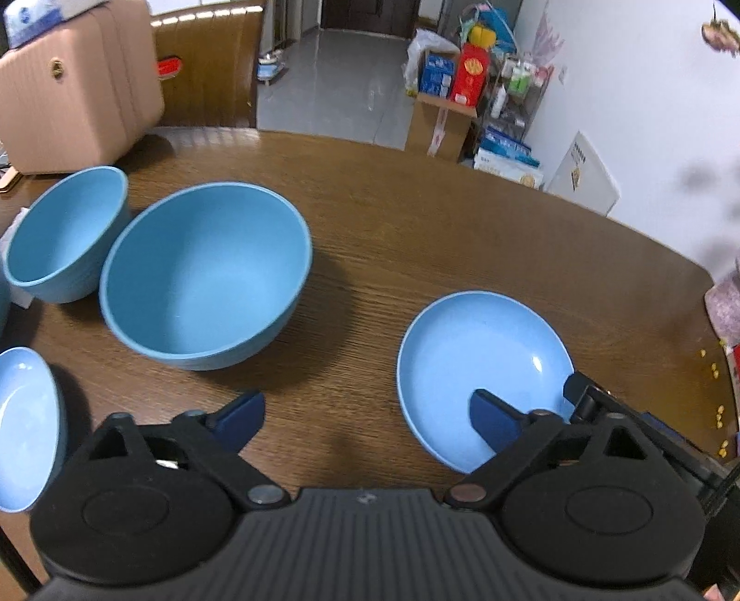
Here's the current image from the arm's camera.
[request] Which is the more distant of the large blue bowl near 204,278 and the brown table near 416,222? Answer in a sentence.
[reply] It would be the brown table.
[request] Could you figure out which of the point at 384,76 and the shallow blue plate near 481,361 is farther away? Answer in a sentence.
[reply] The point at 384,76 is deeper.
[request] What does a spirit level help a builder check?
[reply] A spirit level shows whether a surface is perfectly horizontal or vertical.
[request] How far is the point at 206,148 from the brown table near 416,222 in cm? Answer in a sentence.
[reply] It's about 29.7 cm.
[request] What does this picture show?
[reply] A black two-fingered gripper is held over a brown wooden table with blue bowls and plates on it, with a pink case at the upper left and boxes and other household items in the background.
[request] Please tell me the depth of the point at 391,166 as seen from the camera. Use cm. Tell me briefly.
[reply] Close to 40.0 cm.
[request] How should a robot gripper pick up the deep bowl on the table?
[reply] It should grip the rim gently with one finger inside and one outside, then lift slowly while keeping the bowl level.
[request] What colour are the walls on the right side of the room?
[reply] The wall on the right is white.
